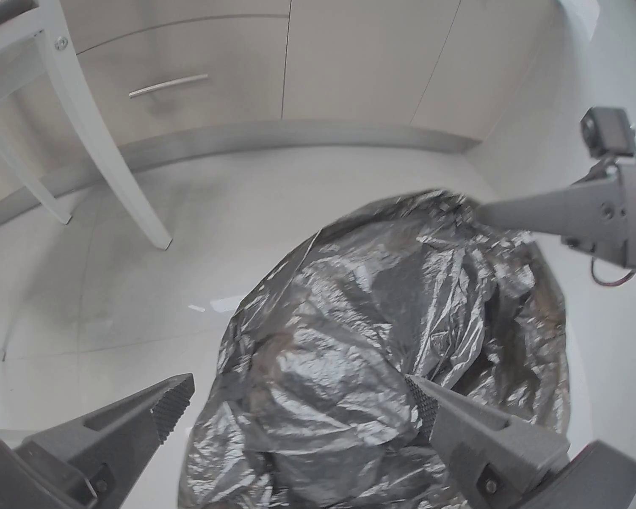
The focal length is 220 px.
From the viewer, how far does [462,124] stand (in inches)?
24.48

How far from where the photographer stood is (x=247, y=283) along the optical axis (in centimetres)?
35.6

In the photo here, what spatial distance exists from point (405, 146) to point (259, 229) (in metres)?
0.624

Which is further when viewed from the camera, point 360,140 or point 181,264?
point 360,140

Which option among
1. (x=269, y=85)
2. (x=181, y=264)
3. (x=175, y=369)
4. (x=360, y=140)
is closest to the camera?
(x=175, y=369)

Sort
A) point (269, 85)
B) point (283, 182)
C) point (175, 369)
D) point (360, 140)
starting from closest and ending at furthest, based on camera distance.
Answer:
point (175, 369) → point (269, 85) → point (283, 182) → point (360, 140)

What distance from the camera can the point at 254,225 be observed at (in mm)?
423

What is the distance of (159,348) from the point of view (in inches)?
10.48

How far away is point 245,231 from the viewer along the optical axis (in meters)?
0.411

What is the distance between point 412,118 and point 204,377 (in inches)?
30.84

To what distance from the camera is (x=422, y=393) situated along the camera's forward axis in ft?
0.251

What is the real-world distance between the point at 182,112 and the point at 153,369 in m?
0.488

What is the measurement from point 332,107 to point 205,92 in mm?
289

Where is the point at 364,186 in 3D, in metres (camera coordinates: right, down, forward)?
(0.121, -0.173, 0.554)

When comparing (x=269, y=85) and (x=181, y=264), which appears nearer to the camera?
(x=181, y=264)

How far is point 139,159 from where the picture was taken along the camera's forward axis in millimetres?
433

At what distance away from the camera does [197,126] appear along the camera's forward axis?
398 millimetres

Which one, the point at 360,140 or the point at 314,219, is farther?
the point at 360,140

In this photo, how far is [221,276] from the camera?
353 mm

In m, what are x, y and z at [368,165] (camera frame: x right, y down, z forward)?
(0.147, -0.256, 0.612)

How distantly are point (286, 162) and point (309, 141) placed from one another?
117 mm

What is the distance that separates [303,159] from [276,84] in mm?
211

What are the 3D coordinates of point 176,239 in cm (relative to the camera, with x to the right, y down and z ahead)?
(-27.1, -3.3, 37.2)
